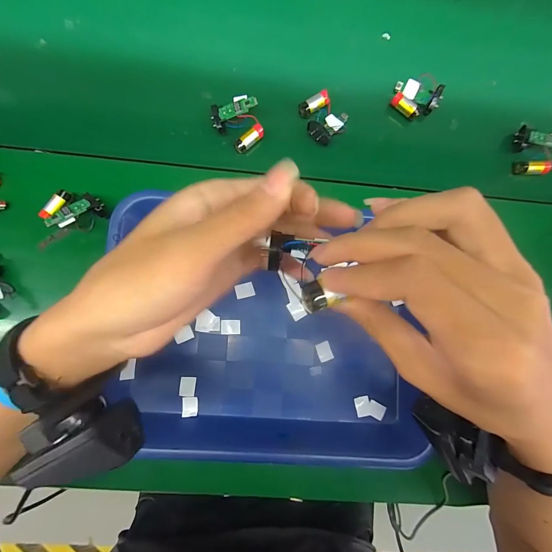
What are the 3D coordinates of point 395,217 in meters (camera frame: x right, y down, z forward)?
(0.055, -0.027, 0.143)

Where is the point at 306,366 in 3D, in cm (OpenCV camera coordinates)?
(3.3, 9.6, 33.1)

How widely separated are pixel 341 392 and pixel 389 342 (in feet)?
0.641

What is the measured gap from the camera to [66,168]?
1.237ft

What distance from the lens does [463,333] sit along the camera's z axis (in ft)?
0.364

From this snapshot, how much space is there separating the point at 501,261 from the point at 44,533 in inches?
27.71

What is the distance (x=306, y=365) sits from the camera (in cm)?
33.1

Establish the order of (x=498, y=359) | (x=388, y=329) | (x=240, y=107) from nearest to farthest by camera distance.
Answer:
(x=498, y=359) < (x=388, y=329) < (x=240, y=107)

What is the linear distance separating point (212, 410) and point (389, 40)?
19.10 inches

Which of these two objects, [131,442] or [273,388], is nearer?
[131,442]

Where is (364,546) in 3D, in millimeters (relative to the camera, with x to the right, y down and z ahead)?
(109, 335, 383)

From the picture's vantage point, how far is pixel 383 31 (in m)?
0.390

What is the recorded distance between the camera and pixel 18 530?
45.5 cm

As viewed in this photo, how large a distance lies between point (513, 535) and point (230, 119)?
476 mm

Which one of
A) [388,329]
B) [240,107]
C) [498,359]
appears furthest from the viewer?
[240,107]

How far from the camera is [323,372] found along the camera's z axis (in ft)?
1.087

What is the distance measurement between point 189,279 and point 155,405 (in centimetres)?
23.6

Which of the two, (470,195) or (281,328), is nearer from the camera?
(470,195)

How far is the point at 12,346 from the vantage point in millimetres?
159

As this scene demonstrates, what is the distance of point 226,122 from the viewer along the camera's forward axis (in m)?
0.352

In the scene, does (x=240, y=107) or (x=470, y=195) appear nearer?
(x=470, y=195)

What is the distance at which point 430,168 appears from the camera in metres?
0.408

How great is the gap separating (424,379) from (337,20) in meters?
0.453
